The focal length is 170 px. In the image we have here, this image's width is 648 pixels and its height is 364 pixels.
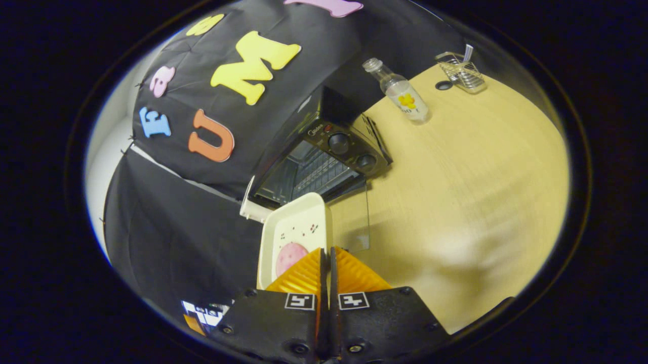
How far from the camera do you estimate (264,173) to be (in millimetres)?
370

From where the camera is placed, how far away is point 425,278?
16.9 cm

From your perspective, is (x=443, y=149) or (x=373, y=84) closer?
(x=443, y=149)

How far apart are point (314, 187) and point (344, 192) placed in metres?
0.11

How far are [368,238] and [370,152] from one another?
185 mm

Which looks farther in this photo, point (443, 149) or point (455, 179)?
point (443, 149)

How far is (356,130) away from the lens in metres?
0.27

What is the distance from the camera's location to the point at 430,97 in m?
0.30

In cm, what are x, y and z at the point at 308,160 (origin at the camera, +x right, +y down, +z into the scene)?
(-6.3, -10.1, 56.8)

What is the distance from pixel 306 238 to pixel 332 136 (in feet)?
0.60

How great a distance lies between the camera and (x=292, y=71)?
1.506 ft

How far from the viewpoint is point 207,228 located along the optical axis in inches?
34.68

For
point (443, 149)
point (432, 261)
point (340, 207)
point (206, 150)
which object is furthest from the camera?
point (206, 150)

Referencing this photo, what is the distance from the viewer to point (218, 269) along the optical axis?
0.83 m

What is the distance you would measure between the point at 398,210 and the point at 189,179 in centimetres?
132.3

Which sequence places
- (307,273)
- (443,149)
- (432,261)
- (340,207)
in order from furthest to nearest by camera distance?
(340,207)
(443,149)
(432,261)
(307,273)

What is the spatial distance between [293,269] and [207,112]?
0.85m

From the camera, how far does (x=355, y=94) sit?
1.750 ft

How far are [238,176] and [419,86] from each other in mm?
1045

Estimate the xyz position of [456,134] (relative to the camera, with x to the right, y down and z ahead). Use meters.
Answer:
(0.249, -0.110, 0.221)

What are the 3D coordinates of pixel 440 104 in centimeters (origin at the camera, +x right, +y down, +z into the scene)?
(27.2, -21.9, 27.0)

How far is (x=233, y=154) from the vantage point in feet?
2.57

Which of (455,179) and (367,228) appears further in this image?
(367,228)
